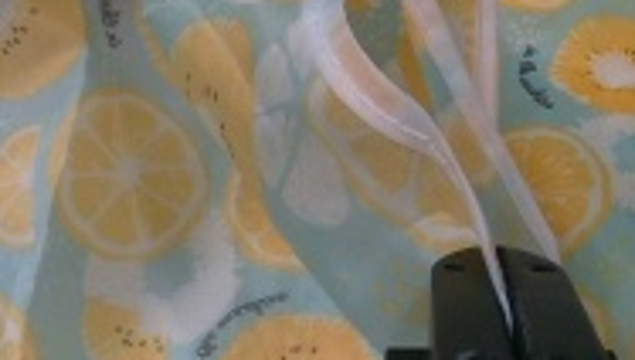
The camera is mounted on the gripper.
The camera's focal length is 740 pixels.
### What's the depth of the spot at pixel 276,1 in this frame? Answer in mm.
175mm or so.

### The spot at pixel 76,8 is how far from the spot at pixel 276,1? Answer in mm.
Approximately 66mm.

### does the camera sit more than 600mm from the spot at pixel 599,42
No.

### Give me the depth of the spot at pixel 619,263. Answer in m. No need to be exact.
Maybe 0.19m.

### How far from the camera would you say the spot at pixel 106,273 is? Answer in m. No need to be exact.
It's roughly 0.21m from the lens.

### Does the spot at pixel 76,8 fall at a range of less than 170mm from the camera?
No.

